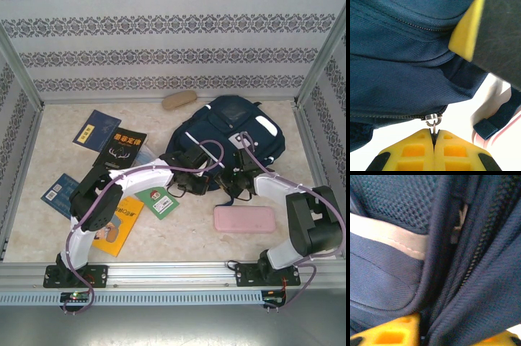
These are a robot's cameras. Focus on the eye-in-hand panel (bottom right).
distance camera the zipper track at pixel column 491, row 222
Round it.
7 cm
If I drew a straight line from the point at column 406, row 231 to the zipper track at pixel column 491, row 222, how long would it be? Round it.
4 cm
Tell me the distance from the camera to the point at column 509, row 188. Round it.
6 cm
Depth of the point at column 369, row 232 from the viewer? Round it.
9 cm
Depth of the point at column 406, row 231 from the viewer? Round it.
8 cm
